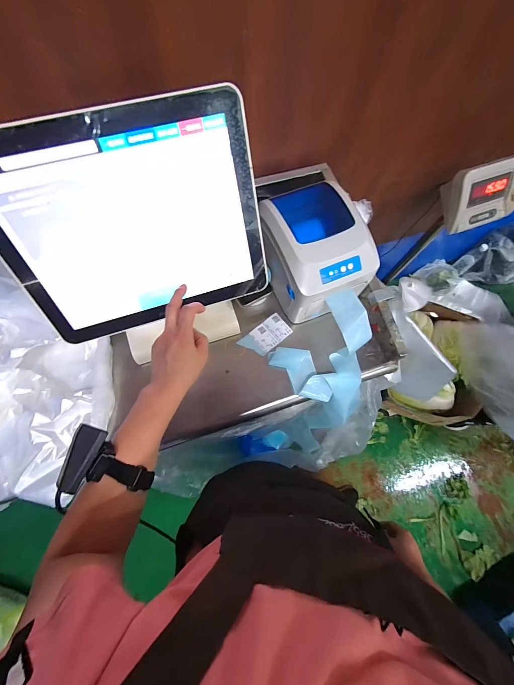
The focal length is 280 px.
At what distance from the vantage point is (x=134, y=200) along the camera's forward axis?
1.235ft

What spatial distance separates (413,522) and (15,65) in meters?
1.710

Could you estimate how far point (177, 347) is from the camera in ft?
1.260

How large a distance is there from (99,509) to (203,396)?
0.371 m

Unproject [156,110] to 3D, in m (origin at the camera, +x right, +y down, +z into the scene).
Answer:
(-0.117, -0.270, 0.329)

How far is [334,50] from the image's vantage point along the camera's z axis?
48.3 centimetres

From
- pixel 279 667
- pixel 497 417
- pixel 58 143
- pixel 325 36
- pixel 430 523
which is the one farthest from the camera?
pixel 430 523

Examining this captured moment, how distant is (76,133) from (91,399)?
434 mm

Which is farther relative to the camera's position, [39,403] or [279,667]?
[39,403]

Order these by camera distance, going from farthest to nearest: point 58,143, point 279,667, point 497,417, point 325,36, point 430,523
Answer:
point 430,523 > point 497,417 > point 325,36 > point 58,143 > point 279,667

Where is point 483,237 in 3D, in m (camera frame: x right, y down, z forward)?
(1.073, -0.500, 1.344)

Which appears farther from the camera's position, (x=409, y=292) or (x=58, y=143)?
(x=409, y=292)

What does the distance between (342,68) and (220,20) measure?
0.236 m

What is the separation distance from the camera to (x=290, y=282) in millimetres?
530

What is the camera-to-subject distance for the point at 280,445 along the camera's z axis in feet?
3.403

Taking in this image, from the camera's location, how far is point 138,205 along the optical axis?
38.1 centimetres

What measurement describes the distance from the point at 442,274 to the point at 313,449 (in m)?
1.173

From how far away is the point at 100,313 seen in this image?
0.456 m

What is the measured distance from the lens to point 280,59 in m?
0.460

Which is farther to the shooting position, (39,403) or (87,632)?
(39,403)

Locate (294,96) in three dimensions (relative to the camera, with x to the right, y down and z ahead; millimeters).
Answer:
(68, -447, 515)

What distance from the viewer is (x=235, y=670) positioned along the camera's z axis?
0.507 ft

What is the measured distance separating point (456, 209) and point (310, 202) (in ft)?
1.551
